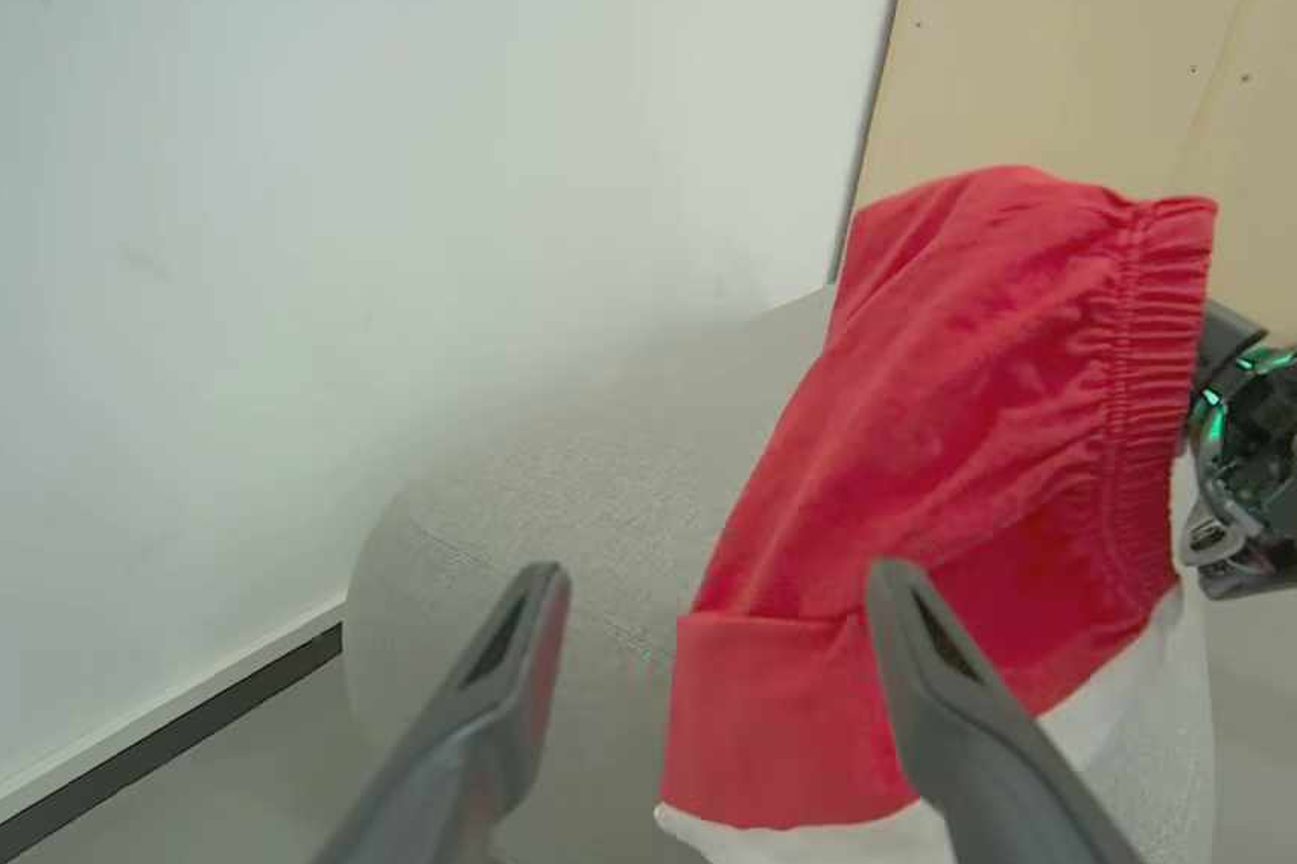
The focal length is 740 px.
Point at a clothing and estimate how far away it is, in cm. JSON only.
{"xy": [976, 446], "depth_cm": 18.6}
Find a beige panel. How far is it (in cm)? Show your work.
Position in the image: (1095, 66)
Opposite edges: (882, 74), (1208, 74)
Span in the image = 1208 - 882 = 326 px
True span ≈ 53.9 cm
Depth = focal length × true span / span in the image = 740 × 53.9 / 326 = 122.3 cm
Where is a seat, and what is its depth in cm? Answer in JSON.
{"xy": [578, 493], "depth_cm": 49.9}
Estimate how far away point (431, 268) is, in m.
0.737
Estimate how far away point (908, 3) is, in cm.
130.6
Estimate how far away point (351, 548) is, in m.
0.782
